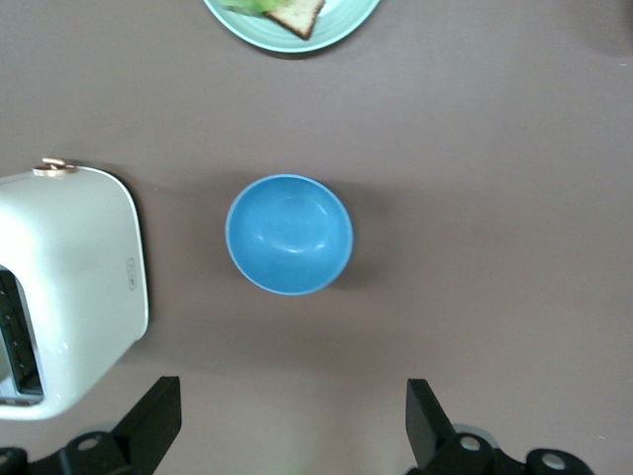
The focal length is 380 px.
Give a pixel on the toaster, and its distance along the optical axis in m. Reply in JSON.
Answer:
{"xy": [64, 291], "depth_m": 0.331}

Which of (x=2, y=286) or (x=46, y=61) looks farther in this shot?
(x=46, y=61)

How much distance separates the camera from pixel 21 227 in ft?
1.00

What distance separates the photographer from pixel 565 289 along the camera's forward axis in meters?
0.47

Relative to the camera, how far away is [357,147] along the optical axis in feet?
1.40

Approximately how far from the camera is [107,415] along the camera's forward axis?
0.58m

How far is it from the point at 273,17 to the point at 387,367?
441 mm

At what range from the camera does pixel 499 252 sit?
18.04 inches

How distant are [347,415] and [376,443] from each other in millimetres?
68

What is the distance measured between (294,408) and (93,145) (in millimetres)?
432

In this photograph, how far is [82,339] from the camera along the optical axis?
0.36 m

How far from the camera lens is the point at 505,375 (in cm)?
51.6

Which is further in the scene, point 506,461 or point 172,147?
point 172,147

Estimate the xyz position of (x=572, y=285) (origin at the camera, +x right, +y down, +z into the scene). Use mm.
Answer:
(311, 54, 467)

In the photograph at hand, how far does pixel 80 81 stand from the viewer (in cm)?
41.8

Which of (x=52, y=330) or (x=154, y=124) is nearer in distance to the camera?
(x=52, y=330)

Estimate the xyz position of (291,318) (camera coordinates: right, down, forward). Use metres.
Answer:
(-0.037, 0.100, 0.503)

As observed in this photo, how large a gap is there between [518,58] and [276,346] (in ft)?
1.45
